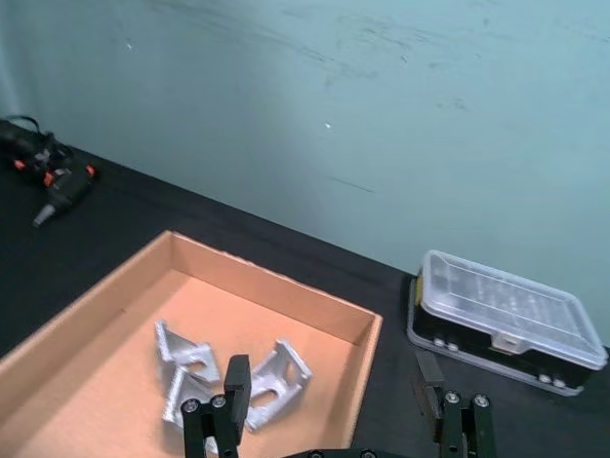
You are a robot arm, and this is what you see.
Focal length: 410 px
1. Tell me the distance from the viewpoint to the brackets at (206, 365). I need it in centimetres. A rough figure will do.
29
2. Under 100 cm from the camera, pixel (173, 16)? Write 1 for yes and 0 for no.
1
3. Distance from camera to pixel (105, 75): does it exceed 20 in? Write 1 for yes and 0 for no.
1
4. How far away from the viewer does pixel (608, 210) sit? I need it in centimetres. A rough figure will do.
60
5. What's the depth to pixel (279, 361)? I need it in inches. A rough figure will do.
11
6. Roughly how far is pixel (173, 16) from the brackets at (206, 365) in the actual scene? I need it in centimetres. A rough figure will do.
63
